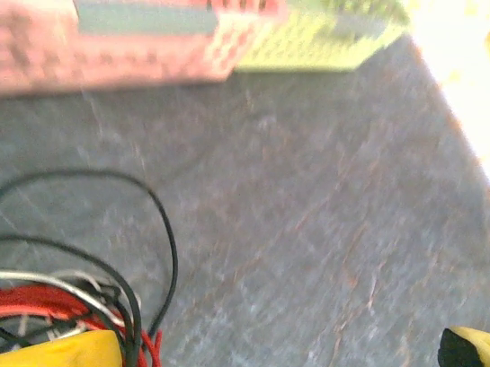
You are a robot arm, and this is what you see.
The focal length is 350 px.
Q: Moving forward 70 centimeters along where it's aimed, does the hand stay short of the green basket at 334,35? Answer in JSON.
A: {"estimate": false}
Q: By how much, and which way, is the green basket at 334,35 off to the side of the gripper (centimeters)? Answer in JSON. Positive means right.
A: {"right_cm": 4.9}
Q: how far is the hand from the pink basket at 40,51 at the finger tips
I need it in centimeters. Answer in JSON.
A: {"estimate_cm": 19.4}
